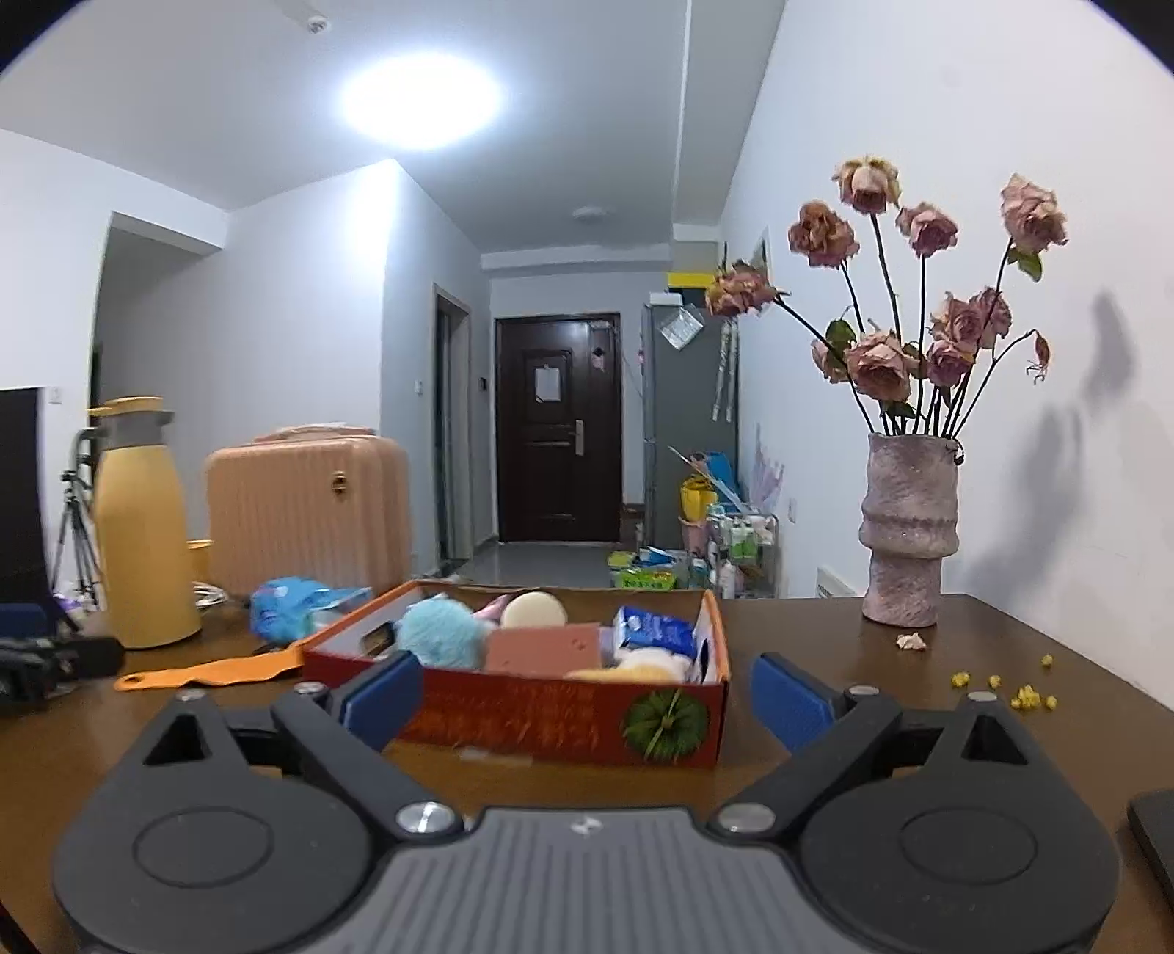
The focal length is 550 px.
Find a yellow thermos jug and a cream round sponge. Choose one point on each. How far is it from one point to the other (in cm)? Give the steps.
Yellow thermos jug: at (143, 529), depth ≈ 50.0 cm
Cream round sponge: at (533, 608), depth ≈ 52.6 cm
Gap in the image plane ≈ 49.5 cm
Depth gap = 52.6 − 50.0 = 2.6 cm
Total distance = √(gap in the image plane² + depth gap²) = √(49.5² + 2.6²) = 49.6 cm
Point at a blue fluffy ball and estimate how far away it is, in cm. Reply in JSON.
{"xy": [440, 634], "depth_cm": 46.5}
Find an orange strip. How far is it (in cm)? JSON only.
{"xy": [213, 671], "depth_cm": 46.4}
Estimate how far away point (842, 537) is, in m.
1.416
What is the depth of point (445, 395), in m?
4.078
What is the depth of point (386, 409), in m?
2.909
